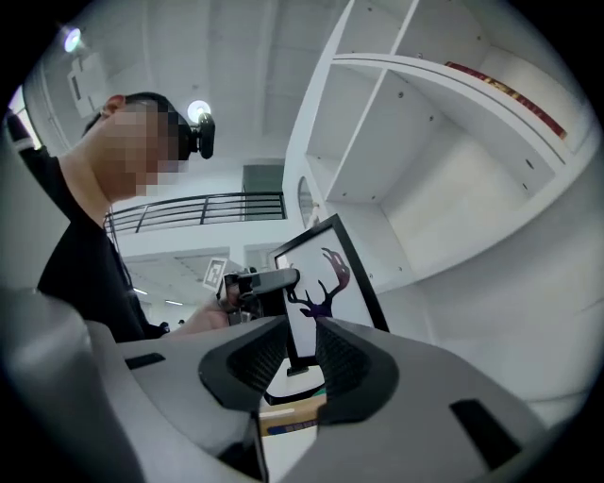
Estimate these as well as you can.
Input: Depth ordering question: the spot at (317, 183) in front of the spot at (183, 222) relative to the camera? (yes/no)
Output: Yes.
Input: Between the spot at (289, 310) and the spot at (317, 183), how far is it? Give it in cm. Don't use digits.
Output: Forty-four centimetres.
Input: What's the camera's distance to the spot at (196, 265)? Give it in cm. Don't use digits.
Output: Two hundred fifty centimetres.
